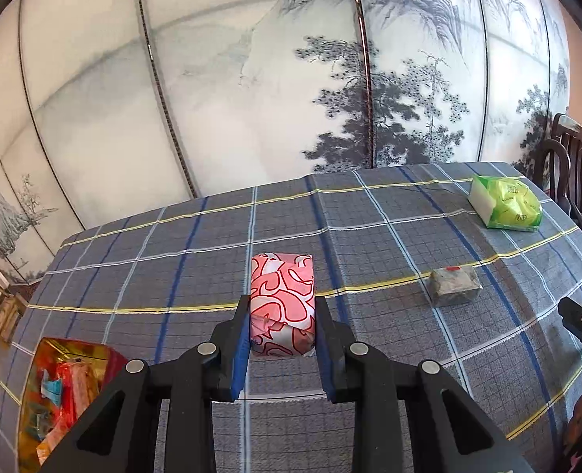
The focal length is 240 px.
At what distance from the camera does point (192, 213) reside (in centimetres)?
44.4

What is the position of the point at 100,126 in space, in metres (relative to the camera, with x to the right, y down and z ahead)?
(-0.521, -0.309, 0.461)

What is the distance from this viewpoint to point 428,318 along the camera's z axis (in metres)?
0.22

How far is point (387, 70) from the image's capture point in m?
0.46

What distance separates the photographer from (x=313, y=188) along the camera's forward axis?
439mm

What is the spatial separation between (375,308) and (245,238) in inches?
8.40

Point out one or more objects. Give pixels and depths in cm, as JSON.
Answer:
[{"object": "painted folding screen", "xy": [246, 92], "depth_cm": 48.3}, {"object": "plaid tablecloth", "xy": [167, 249], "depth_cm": 36.6}, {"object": "small grey wrapped snack", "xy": [457, 285], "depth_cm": 21.1}, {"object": "pink-and-white wrapped snack pack", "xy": [282, 289], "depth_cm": 10.7}]

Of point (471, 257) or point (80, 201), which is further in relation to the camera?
point (80, 201)

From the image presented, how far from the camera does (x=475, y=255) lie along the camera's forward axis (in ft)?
0.88

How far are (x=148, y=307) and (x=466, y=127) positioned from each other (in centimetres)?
95.2

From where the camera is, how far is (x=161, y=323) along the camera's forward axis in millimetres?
256

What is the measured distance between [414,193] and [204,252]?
0.37m

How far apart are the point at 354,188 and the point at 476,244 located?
238mm

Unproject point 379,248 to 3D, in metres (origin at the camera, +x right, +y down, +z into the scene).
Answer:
(0.118, 0.015, 0.307)

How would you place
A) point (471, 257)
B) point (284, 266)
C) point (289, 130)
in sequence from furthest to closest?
point (289, 130), point (471, 257), point (284, 266)

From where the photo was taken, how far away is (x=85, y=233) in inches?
18.80

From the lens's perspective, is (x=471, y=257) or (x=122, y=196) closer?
(x=471, y=257)

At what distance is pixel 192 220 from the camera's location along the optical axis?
42.2 cm
